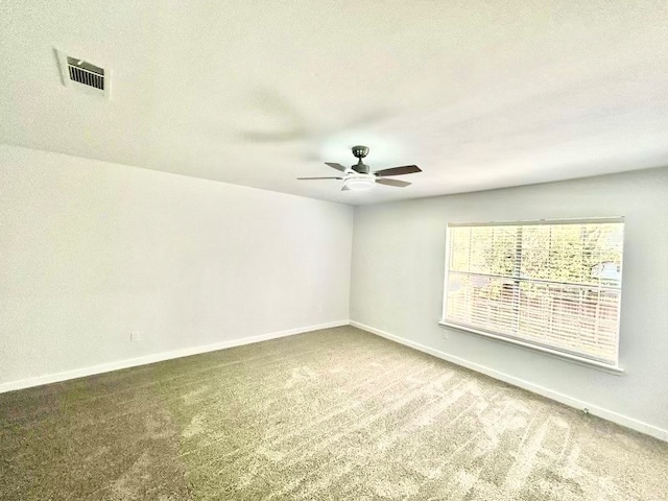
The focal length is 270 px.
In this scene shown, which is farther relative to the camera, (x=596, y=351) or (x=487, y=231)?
(x=487, y=231)

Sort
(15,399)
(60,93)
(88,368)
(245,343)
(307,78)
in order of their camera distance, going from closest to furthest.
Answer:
(307,78), (60,93), (15,399), (88,368), (245,343)

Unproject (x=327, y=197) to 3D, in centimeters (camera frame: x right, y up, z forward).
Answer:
(-12, 94, 484)

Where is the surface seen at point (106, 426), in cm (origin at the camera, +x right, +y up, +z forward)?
(-191, -148, 229)

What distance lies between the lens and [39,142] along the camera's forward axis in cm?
261

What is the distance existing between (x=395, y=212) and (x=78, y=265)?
4.46 m

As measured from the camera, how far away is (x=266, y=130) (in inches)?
82.8

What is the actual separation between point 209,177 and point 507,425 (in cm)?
444

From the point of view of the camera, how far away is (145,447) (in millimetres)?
2070

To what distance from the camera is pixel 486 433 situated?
2.42 m

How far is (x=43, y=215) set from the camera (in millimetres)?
2908

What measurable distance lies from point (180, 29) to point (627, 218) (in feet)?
12.8

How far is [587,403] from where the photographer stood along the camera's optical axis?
9.36ft

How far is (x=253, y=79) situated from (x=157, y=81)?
566 mm

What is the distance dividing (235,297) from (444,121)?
12.1 ft

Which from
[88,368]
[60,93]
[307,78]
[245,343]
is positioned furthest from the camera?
[245,343]

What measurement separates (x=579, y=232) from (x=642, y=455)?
2.03m

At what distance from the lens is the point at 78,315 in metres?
3.11

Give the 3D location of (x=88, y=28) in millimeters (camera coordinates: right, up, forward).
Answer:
(-1052, 950, 1166)

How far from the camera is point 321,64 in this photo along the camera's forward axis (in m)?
1.32

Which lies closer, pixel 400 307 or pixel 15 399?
pixel 15 399

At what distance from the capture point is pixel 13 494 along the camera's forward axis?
5.41ft

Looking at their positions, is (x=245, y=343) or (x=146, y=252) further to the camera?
(x=245, y=343)
